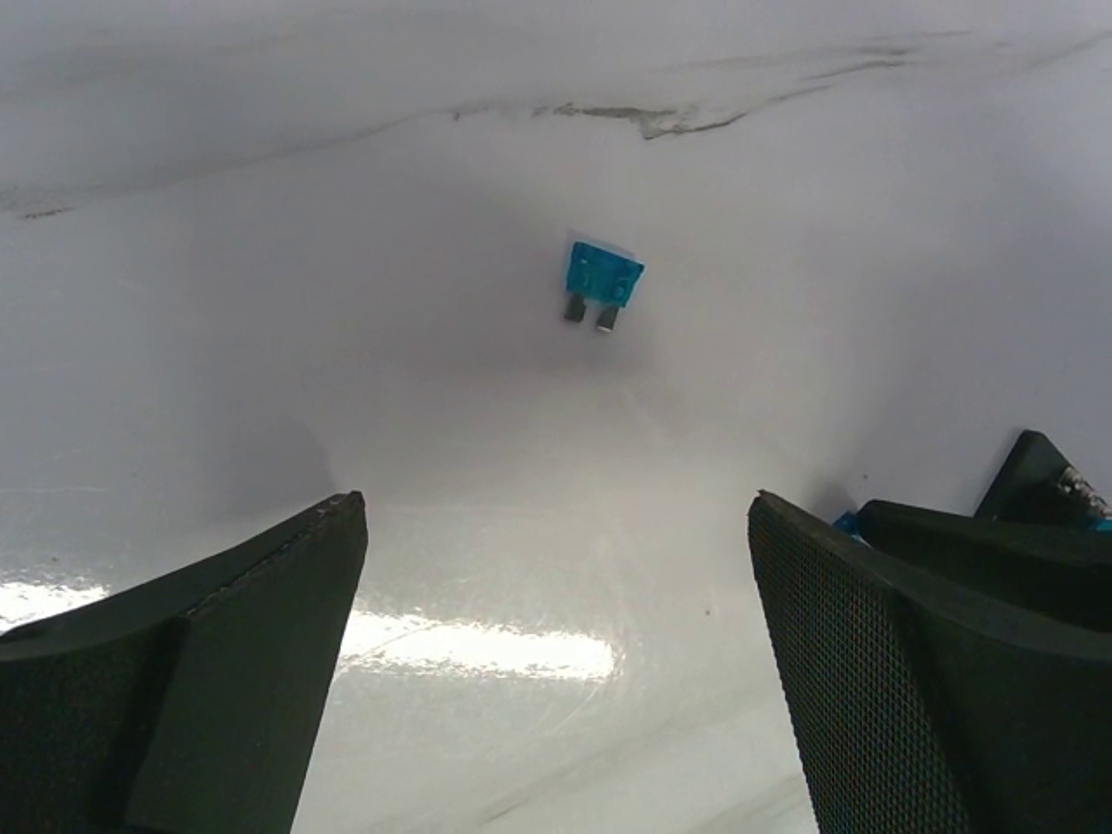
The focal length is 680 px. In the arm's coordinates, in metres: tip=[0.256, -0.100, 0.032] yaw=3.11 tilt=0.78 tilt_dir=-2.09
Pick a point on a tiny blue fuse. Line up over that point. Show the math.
Tiny blue fuse: at (603, 277)
Spot straight below the gripper: (488, 471)
Offset right in the picture ≈ 0.030 m
Offset up in the picture ≈ 0.048 m
Picture right, in the arm's axes = (cos(yaw), sin(yaw)) = (cos(3.11), sin(3.11)) = (-1.000, 0.032)
Picture up, in the arm's axes = (-sin(yaw), cos(yaw)) = (-0.032, -1.000)
Move = offset right * picture right + offset up * picture up = 0.030 * (-1.000, 0.032) + 0.048 * (-0.032, -1.000) = (-0.032, -0.047) m
New position = tip + move = (0.256, -0.100) + (-0.032, -0.047) = (0.224, -0.147) m
Distance to move = sqrt((-0.032)^2 + (-0.047)^2) = 0.057 m
Already lined up (within 0.02 m)? 0.057 >= 0.02, so no
